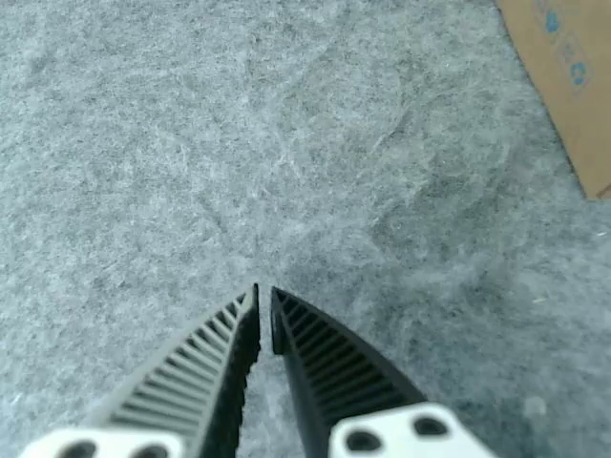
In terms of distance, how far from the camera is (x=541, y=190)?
16.5 cm

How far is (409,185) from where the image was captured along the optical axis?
0.173 metres

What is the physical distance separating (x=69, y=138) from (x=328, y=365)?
173 millimetres

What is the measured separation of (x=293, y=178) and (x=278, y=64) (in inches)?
2.37

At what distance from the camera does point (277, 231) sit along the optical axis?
0.173 metres

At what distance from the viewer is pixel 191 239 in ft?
0.579

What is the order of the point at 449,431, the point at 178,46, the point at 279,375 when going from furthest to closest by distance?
the point at 178,46 > the point at 279,375 > the point at 449,431

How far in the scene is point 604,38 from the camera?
13.2cm

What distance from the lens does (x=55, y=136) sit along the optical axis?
0.203 meters

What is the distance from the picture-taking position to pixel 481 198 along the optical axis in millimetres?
167

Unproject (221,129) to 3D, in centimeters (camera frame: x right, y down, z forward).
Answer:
(-3.7, -4.5, 19.3)

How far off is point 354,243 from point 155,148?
0.100 meters

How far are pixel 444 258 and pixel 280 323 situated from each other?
7.6cm

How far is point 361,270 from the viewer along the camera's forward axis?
16.4 centimetres

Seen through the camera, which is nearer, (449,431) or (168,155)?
(449,431)

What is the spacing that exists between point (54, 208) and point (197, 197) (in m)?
0.064

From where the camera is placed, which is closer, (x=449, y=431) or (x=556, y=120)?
(x=449, y=431)

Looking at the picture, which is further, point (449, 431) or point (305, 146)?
point (305, 146)

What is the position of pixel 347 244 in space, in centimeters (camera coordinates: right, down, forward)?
(1.7, 0.5, 16.8)

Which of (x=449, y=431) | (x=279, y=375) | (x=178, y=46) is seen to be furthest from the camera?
(x=178, y=46)

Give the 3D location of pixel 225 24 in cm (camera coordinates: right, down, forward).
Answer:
(-3.9, -10.2, 21.4)

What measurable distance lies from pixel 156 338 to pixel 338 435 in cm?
11.4

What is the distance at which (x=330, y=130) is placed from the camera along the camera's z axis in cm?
18.6
